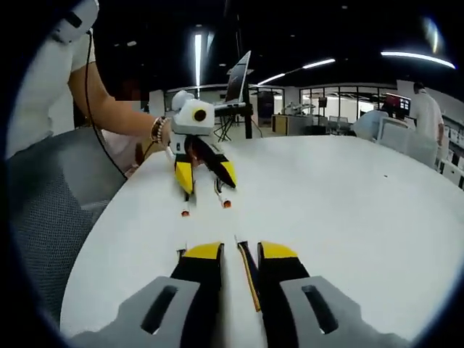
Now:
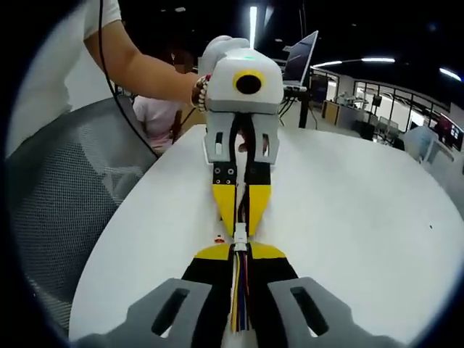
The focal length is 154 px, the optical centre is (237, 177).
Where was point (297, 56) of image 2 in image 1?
[235, 78]
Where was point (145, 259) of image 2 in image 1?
[129, 240]
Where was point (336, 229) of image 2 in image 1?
[280, 192]
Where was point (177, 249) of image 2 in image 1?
[154, 226]
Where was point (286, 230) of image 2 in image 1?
[236, 199]
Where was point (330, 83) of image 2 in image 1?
[276, 97]
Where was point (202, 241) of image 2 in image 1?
[173, 218]
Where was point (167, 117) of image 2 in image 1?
[127, 151]
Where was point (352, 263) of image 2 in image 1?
[302, 209]
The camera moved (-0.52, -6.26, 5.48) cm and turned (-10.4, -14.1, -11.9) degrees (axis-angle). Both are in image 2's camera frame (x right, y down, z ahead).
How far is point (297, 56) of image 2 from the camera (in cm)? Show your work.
In image 1: (235, 78)
Lens distortion: too large to triangulate
Depth ≈ 46.5 cm
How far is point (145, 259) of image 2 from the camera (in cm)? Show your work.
In image 1: (129, 240)
Lens distortion: too large to triangulate
Depth ≈ 12.0 cm
